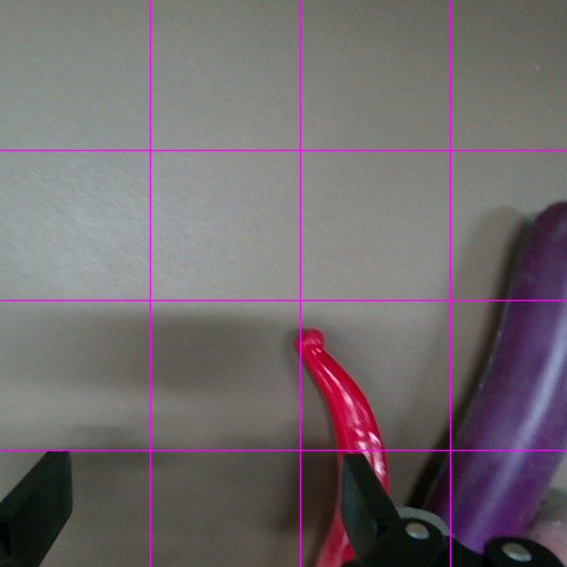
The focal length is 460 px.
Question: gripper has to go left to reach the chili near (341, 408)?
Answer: no

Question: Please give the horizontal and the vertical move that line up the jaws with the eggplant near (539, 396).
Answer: 5.3 inches right, 0.6 inches up

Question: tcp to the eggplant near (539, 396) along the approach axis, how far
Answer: 0.9 inches

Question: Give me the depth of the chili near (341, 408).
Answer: 7.7 inches

